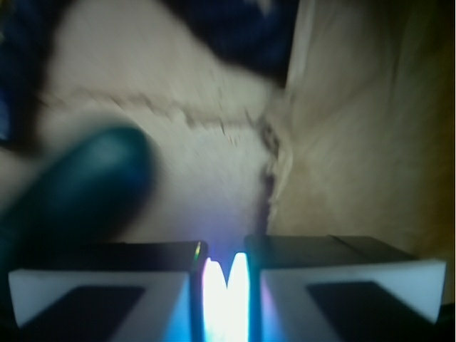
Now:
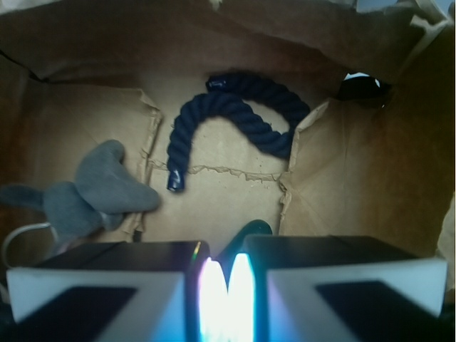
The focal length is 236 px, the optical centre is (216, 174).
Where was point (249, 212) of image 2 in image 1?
[197, 199]
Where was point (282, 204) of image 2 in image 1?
[271, 180]
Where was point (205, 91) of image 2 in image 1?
out of view
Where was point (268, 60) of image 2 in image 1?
out of view
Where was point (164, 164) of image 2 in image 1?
out of view
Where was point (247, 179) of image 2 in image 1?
[191, 123]
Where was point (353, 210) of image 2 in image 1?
[407, 189]
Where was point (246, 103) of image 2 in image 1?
out of view
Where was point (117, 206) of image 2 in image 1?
out of view
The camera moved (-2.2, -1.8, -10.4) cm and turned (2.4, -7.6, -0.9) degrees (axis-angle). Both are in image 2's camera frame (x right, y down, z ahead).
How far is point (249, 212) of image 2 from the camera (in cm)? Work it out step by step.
Same point in image 1: (197, 199)
Lens distortion: small
With the camera's turn undone = (197, 199) rotated by (-2.4, 7.6, 0.9) degrees = (228, 209)
Parallax in x = 228 - 249 = -21 px
Pixels from centre = 228 - 216 = 12 px
Depth = (focal length · move right - pixels from centre · move ahead) / parallax = (236 · (-2.2) - 12 · (-10.4)) / (-21) = (-519.2 - (-124.8)) / (-21) = -394.4 / (-21) = 18.8 cm
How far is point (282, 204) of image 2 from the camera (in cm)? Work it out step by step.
Same point in image 1: (271, 180)
Lens distortion: small
With the camera's turn undone = (271, 180) rotated by (-2.4, 7.6, 0.9) degrees = (305, 192)
Parallax in x = 305 - 282 = 23 px
Pixels from centre = 305 - 216 = 89 px
Depth = (focal length · move right - pixels from centre · move ahead) / parallax = (236 · (-2.2) - 89 · (-10.4)) / 23 = (-519.2 - (-925.6)) / 23 = 406.4 / 23 = 17.7 cm
